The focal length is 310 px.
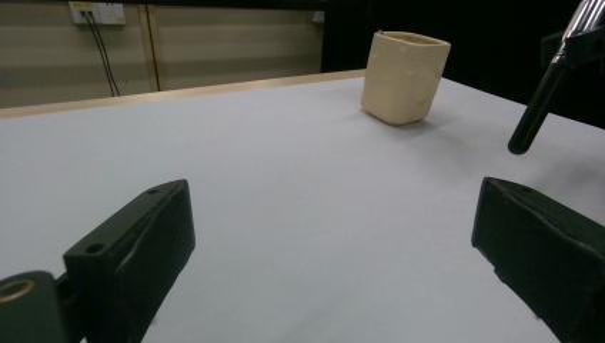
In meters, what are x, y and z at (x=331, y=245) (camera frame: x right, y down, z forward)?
(0.021, 0.054, 0.229)

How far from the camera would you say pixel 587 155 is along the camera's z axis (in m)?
0.411

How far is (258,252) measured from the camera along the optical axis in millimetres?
217

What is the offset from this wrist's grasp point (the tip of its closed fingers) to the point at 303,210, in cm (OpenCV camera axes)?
(-0.9, 2.5, 14.5)

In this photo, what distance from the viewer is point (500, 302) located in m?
0.202

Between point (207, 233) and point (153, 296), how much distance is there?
0.526ft

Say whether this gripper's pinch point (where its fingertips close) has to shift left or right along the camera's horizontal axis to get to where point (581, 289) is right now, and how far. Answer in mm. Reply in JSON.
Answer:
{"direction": "right", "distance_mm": 41}

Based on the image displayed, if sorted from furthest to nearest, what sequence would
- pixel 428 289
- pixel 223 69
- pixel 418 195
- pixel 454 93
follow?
pixel 223 69 → pixel 454 93 → pixel 418 195 → pixel 428 289

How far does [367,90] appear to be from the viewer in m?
0.433

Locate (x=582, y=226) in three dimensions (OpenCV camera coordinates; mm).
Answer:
(55, 11, 60)

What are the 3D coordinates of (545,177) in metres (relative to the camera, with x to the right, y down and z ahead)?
(0.276, 0.007, 0.349)

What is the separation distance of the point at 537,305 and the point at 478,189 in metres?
0.279

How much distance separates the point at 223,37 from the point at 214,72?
16.7 centimetres

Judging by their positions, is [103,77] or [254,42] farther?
[254,42]

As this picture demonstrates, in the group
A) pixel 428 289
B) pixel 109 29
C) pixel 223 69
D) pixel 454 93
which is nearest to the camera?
pixel 428 289

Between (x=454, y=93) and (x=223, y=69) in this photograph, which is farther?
(x=223, y=69)

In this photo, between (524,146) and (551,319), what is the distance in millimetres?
251

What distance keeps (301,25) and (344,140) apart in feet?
4.987

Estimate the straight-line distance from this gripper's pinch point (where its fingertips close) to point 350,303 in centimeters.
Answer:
10.8

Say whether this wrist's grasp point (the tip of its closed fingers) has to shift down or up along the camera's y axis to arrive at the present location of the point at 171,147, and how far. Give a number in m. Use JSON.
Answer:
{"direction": "up", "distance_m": 0.032}

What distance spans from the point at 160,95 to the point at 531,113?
0.489m

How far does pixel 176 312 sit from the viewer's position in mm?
174

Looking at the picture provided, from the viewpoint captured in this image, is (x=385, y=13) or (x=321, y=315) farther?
(x=385, y=13)

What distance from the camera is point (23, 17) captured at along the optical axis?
103.0 cm

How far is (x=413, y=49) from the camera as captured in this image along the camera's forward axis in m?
0.366

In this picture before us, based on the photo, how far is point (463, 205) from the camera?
0.289 m

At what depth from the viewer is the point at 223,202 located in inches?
10.15
